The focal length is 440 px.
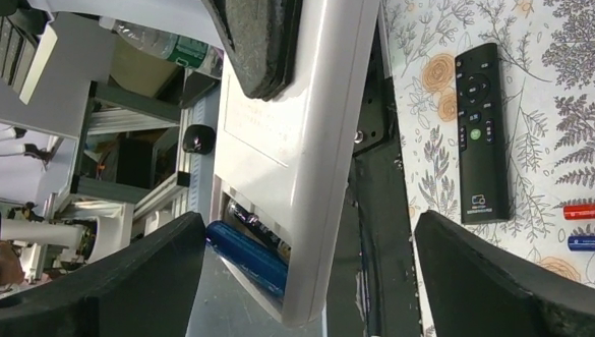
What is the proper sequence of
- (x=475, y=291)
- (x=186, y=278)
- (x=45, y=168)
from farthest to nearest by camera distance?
(x=45, y=168), (x=186, y=278), (x=475, y=291)

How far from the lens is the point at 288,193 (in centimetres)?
11.7

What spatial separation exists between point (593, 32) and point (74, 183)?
6.967 ft

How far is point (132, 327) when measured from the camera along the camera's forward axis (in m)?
0.092

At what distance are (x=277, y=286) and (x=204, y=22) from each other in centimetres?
31.8

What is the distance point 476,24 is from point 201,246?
35.3 centimetres

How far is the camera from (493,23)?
378 millimetres

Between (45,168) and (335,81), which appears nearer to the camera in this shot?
(335,81)

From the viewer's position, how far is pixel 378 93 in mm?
471

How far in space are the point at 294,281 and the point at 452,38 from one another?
1.184ft

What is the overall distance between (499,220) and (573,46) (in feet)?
0.463

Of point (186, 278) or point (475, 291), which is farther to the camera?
point (186, 278)

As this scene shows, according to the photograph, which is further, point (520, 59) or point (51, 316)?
point (520, 59)

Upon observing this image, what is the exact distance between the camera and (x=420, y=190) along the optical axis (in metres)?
0.404

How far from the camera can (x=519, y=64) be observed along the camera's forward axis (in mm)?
350

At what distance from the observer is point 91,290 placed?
8.1 centimetres

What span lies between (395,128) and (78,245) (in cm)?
81.9

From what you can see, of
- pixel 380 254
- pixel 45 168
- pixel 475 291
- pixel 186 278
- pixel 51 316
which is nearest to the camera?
pixel 51 316

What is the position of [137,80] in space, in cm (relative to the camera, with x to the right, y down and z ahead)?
(-103.1, -56.7, 287.1)

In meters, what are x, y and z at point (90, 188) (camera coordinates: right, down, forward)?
(-0.953, 0.093, 2.052)

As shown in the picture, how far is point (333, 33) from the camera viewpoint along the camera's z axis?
0.100 meters

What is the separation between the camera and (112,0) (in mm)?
373

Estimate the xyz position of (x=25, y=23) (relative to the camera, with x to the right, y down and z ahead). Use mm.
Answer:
(-398, -212, 652)
